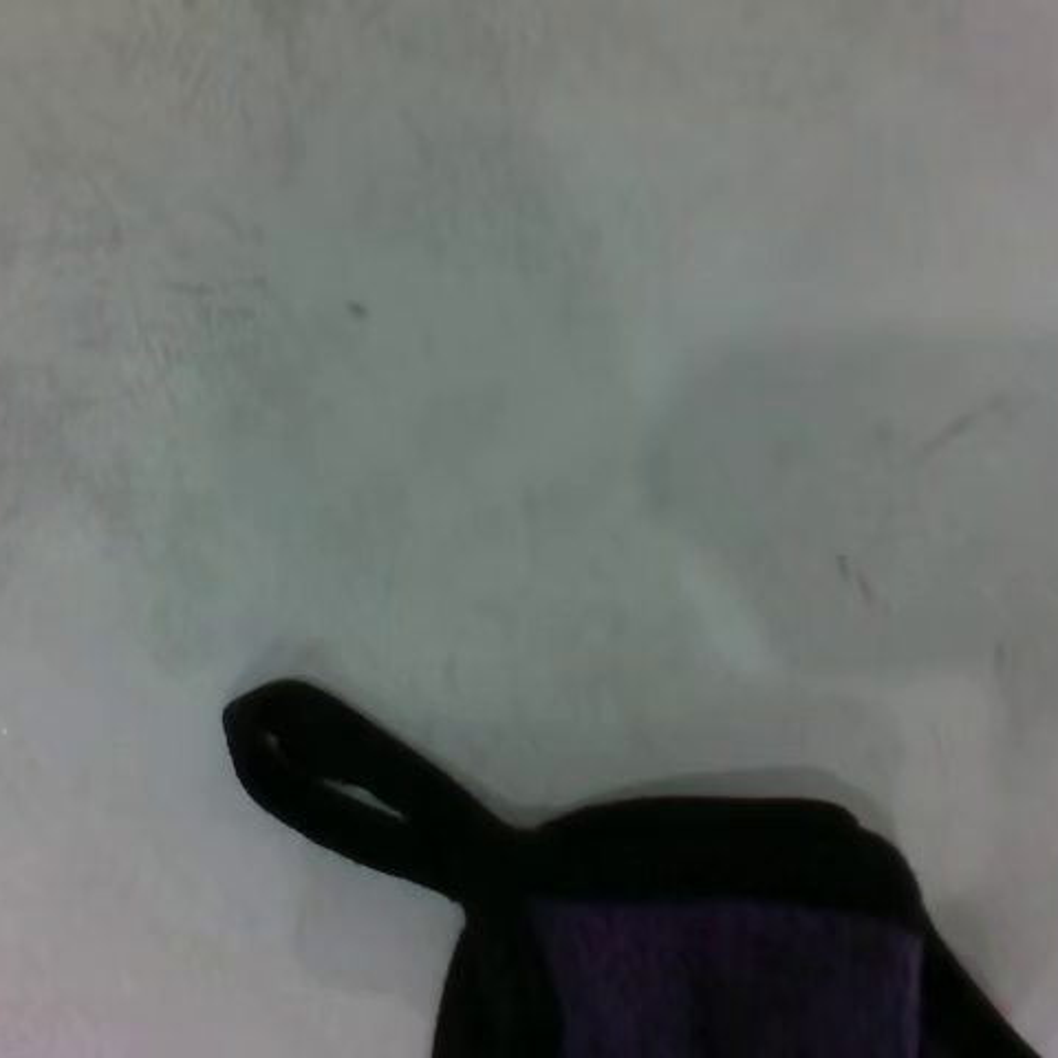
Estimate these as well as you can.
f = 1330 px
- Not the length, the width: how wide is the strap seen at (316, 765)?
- 1.8 cm
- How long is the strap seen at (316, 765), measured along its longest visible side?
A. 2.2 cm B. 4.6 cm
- B
